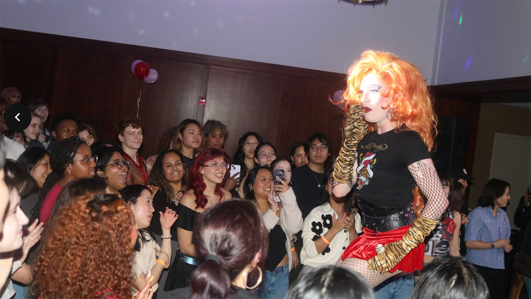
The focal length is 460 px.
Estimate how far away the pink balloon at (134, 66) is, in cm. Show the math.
Edges: (140, 60), (133, 74)
Physical size ~ 23.2 cm
Apparent size = sqrt((140 - 133)**2 + (74 - 60)**2) = 16 px
Depth = focal length * physical size / apparent size = 460 * 23.2 / 16 = 667.0 cm
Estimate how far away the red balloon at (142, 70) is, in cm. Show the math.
Edges: (141, 61), (141, 79)
Physical size ~ 26.6 cm
Apparent size = 79 - 61 = 18 px
Depth = focal length * physical size / apparent size = 460 * 26.6 / 18 = 679.8 cm
